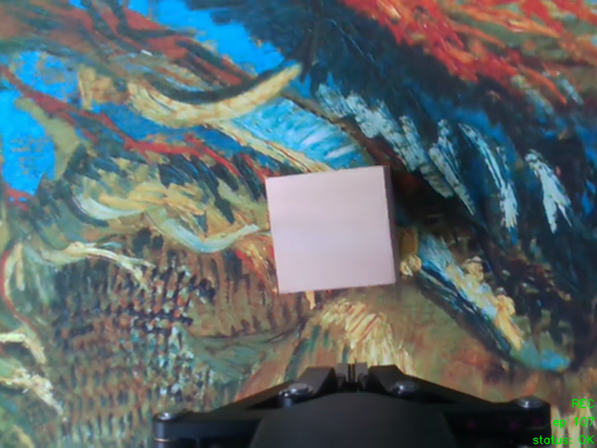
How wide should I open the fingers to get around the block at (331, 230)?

Just about 61 mm.

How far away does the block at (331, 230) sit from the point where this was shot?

The camera is 275 mm from the block at (331, 230).

